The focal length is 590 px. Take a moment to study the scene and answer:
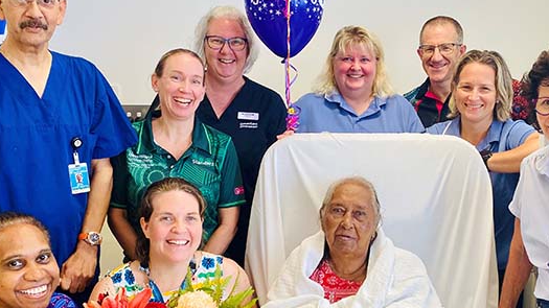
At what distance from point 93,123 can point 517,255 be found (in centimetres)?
138

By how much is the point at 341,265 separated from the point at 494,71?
2.82 ft

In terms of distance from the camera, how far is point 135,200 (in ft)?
6.42

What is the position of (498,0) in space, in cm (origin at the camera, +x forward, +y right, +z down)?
(325, 129, -89)

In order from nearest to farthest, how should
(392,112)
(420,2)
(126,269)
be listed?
(126,269)
(392,112)
(420,2)

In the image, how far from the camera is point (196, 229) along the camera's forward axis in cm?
172

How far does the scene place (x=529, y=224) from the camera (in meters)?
1.59

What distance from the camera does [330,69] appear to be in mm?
2362

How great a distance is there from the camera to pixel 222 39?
226 centimetres

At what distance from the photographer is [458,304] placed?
1879 mm

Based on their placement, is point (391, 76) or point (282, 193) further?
point (391, 76)

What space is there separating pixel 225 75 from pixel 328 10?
1.31 m

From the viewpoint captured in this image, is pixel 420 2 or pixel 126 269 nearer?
pixel 126 269

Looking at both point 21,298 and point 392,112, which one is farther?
point 392,112

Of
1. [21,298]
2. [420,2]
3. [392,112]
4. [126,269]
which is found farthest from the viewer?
[420,2]

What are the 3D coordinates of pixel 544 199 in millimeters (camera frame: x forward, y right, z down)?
(1548, 740, 127)

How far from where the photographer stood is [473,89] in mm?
1963

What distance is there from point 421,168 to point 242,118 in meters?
0.71

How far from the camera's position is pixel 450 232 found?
6.33ft

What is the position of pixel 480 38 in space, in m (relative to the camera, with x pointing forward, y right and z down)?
(3.31, 1.20, -0.68)

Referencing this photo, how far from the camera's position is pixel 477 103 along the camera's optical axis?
197 centimetres

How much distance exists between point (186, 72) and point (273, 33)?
0.58 metres

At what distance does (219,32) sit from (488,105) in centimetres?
104
